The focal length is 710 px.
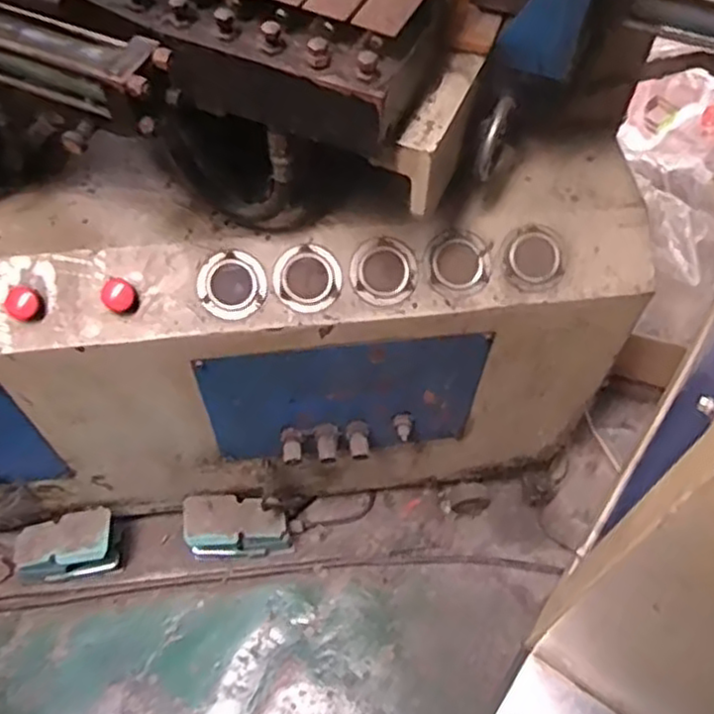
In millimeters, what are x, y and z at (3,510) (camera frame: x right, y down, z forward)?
(-651, 282, 1298)

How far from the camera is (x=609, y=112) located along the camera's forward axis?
102.7cm

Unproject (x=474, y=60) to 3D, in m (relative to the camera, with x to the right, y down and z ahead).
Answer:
(0.137, -0.345, 0.830)

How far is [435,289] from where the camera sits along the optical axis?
0.96 meters

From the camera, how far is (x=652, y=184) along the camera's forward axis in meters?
1.54

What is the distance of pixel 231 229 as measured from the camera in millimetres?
938

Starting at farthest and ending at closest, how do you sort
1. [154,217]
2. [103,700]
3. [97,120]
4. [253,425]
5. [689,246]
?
1. [689,246]
2. [103,700]
3. [253,425]
4. [154,217]
5. [97,120]

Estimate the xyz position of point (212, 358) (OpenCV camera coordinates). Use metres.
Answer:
(-0.199, 0.003, 0.975)

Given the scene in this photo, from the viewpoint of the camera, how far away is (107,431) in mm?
1133

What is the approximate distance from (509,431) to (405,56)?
0.78 meters

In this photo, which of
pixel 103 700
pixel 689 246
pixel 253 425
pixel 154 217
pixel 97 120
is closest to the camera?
pixel 97 120

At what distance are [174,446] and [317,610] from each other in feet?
1.52

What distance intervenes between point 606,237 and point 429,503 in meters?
0.76

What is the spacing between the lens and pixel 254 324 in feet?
3.06

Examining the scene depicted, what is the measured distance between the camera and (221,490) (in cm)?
137.6

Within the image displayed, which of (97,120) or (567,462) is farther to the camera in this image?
(567,462)

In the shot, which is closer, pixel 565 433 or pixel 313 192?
pixel 313 192

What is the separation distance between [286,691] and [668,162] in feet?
4.38

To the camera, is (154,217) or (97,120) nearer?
(97,120)

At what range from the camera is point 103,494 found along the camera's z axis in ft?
4.36

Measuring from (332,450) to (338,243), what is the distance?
1.302 ft

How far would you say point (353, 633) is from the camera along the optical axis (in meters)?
1.39

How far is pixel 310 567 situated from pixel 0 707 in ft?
2.07
